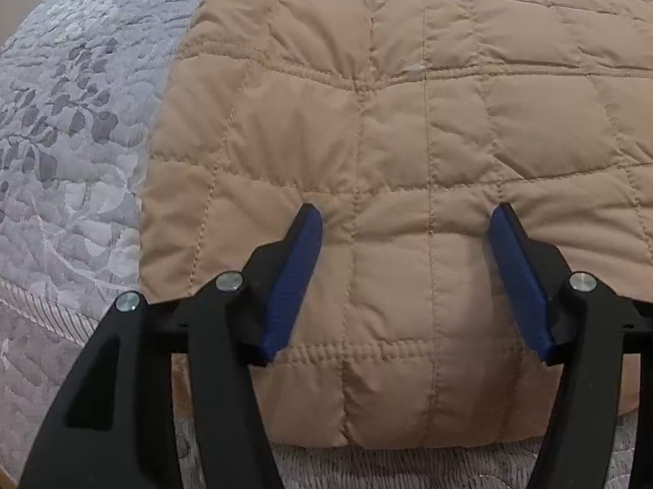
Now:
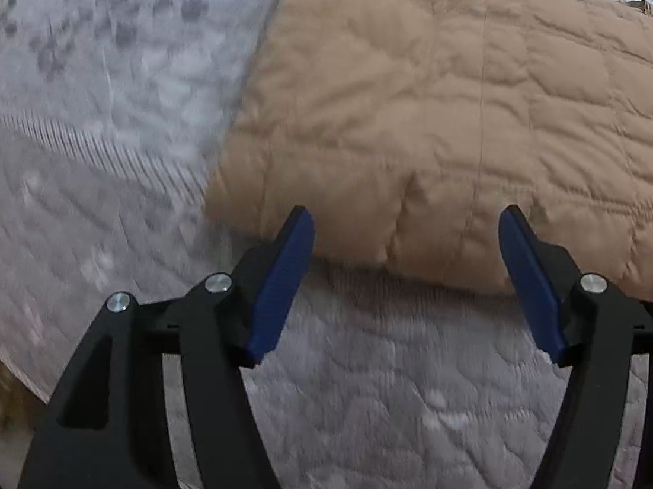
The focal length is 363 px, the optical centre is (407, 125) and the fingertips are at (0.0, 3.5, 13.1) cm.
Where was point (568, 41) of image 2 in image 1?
[545, 76]
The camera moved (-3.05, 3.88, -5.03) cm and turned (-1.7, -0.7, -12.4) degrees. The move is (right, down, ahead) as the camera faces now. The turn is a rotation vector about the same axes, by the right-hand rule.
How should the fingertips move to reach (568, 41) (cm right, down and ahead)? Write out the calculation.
In image 1: (545, 76)
Lens distortion: too large to triangulate
Depth by eye ≈ 22.6 cm
Right of the camera ≈ 11.0 cm
Down from the camera ≈ -5.8 cm
Offset = (right, down, depth) - fingertips = (11.0, -5.8, 22.6) - (0.0, 3.5, 13.1) = (11.0, -9.3, 9.5) cm
Between the fingers? no
